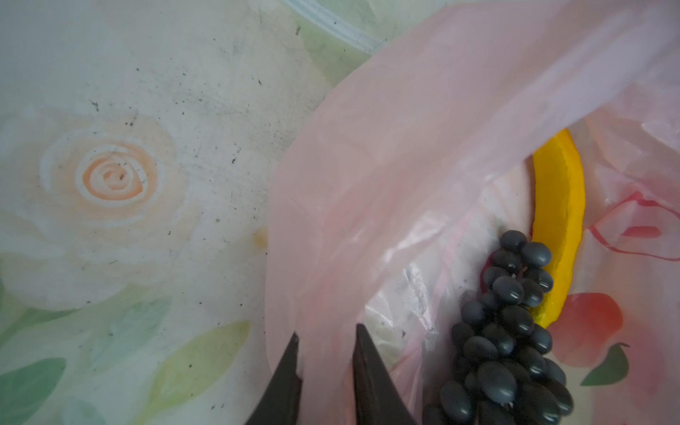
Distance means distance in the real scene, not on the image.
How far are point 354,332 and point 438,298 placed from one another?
12.0 centimetres

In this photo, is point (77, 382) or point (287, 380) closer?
point (287, 380)

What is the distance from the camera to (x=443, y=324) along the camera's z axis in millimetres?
176

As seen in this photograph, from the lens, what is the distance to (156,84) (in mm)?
142

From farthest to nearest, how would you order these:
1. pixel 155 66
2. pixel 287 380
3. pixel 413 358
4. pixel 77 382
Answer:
pixel 413 358 → pixel 155 66 → pixel 77 382 → pixel 287 380

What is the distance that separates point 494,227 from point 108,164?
27.7cm

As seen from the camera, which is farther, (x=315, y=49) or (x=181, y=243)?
(x=315, y=49)

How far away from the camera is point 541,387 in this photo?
5.05 inches

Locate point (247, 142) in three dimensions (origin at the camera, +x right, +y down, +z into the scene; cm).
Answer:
(-5.4, -3.7, 15.3)

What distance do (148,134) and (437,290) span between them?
21.3 centimetres

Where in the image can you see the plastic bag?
(386,165)

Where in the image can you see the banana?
[563,227]

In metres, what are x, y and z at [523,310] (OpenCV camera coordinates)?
(0.129, 0.066, 0.161)

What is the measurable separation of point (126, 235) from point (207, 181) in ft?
0.15

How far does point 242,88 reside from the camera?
0.520ft

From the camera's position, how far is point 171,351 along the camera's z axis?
124mm

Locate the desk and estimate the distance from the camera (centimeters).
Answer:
(147, 92), 14.0 centimeters

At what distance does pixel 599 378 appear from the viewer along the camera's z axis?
157 millimetres

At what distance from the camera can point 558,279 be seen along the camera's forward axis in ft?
0.61

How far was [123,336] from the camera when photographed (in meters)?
0.12
